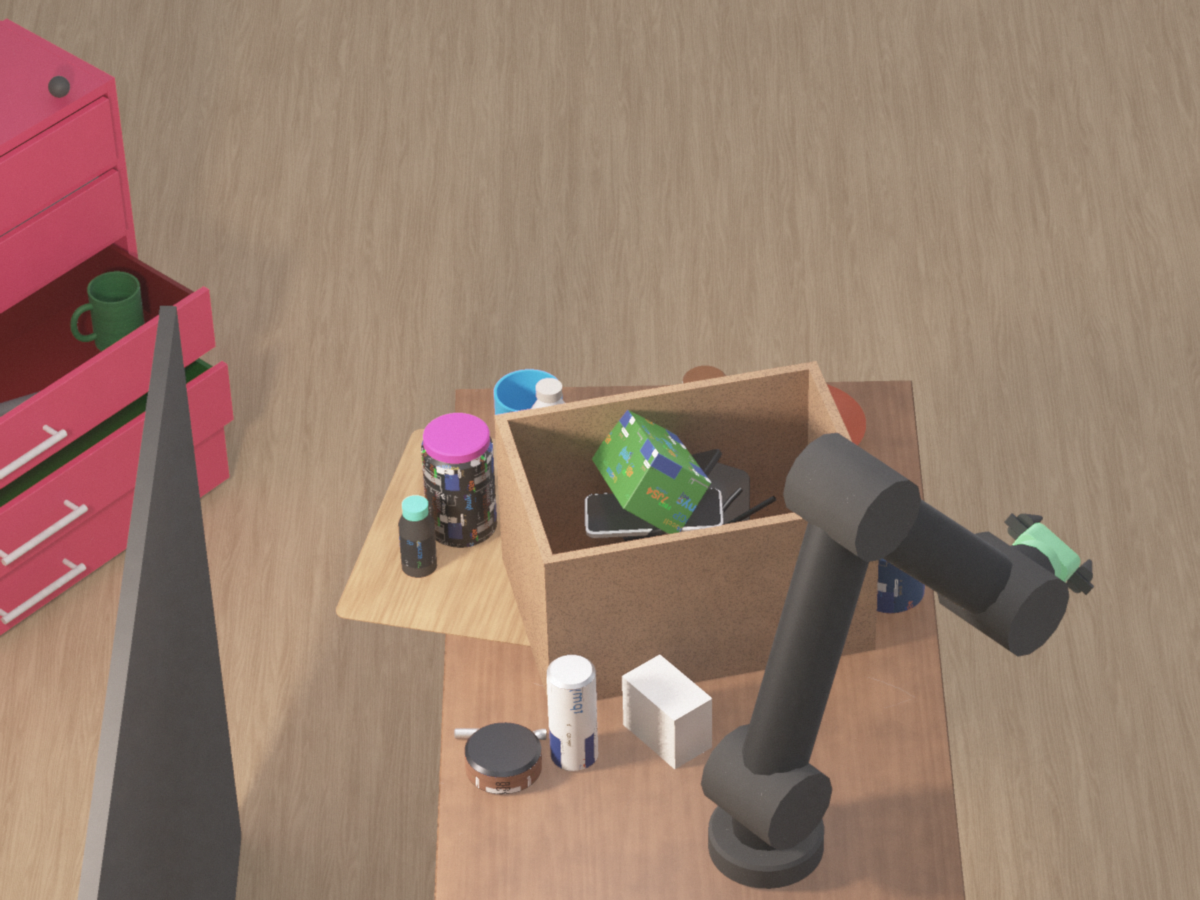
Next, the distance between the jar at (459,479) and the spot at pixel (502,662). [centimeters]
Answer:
About 23 cm, straight-line.
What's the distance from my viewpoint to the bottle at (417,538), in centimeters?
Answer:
Roughly 436 cm.
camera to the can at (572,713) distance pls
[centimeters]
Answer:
I'd estimate 409 cm.
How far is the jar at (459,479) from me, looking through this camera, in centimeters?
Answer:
About 436 cm.
